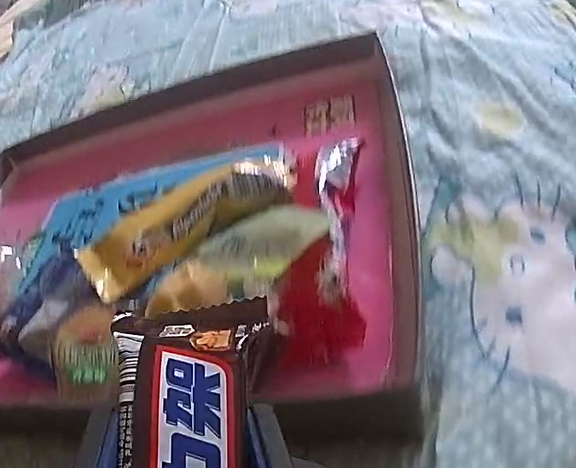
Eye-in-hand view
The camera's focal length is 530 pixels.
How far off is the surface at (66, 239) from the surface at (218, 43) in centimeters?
21.8 cm
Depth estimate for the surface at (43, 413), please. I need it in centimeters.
18.4 cm
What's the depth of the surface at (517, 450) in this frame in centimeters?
14.4 cm
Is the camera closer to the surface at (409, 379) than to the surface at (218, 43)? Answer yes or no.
Yes
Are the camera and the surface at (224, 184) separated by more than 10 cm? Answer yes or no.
Yes
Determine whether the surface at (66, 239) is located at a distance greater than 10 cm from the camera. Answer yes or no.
Yes
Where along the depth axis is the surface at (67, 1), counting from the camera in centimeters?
66.4 cm
